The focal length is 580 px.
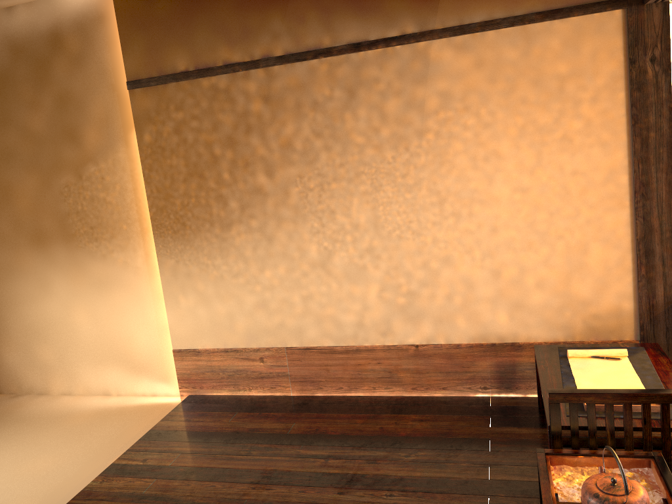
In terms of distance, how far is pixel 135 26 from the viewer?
3.50 metres

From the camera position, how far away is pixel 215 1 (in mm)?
3346

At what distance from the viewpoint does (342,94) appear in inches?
128

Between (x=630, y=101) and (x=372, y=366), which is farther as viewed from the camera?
(x=372, y=366)

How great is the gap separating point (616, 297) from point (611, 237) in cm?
33

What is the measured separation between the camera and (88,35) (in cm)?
366

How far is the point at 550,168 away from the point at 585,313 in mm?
805

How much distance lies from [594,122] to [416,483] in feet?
6.43

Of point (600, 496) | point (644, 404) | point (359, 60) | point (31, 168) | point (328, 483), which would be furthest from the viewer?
point (31, 168)

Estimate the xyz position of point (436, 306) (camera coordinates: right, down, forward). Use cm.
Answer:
(58, 41, 333)

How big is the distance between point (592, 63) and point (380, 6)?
3.69 feet

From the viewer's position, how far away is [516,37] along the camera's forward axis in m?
2.97

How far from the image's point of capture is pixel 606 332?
3118 mm

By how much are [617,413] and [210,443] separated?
2.05m

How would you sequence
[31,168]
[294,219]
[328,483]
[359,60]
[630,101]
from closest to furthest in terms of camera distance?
[328,483], [630,101], [359,60], [294,219], [31,168]

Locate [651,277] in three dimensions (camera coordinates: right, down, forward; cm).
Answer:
(162, 22, 299)

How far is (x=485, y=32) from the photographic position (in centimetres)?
300

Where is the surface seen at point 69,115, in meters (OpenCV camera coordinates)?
(-1.74, -0.78, 3.79)

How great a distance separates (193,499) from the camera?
8.78ft

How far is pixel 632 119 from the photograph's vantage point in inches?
114

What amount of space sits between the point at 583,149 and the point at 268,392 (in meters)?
2.35

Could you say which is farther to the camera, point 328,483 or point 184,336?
point 184,336

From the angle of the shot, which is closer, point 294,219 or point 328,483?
point 328,483
